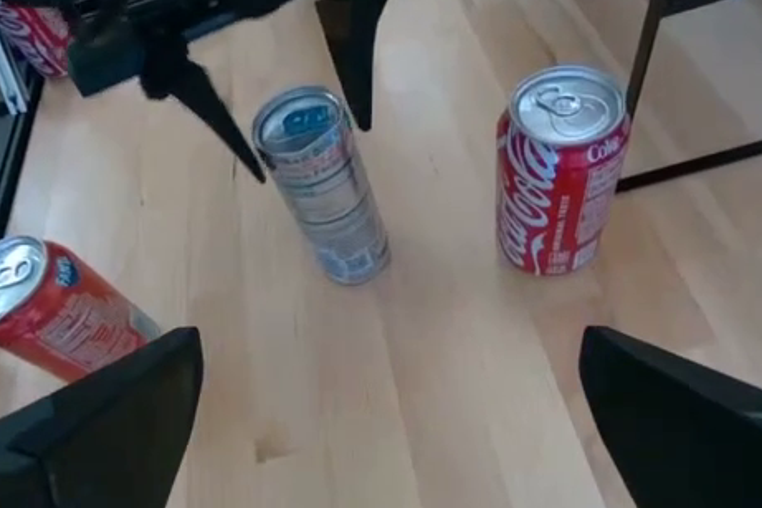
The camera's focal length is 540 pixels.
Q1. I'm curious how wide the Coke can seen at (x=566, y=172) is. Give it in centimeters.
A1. That'd be about 6.0 centimeters.

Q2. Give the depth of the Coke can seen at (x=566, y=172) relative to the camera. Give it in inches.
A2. 10.3 inches or so.

